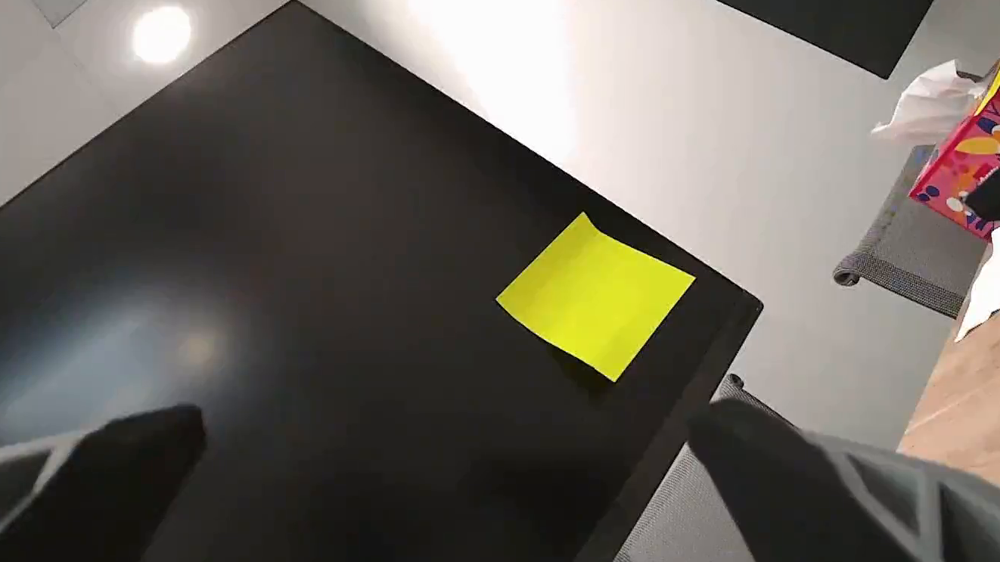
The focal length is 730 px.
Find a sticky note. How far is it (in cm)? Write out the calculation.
Position in the image: (593, 295)
Edges: (543, 251), (651, 334)
Size in pixels = √((651 - 543)² + (334 - 251)²) = 136 px
Physical size ≈ 7.2 cm
Depth = focal length × physical size / size in pixels = 730 × 7.2 / 136 = 38.6 cm
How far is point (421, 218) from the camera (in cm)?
41.0
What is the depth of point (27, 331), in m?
0.350
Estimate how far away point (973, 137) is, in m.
0.770
